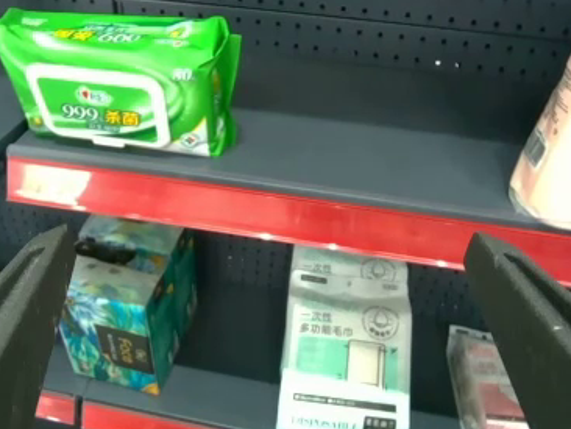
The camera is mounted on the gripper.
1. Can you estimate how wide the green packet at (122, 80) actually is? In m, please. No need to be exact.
0.10m
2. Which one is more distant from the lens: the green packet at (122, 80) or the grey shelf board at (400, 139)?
the grey shelf board
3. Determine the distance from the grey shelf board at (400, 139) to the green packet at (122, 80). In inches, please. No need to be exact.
10in
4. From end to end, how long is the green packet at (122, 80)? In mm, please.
177mm
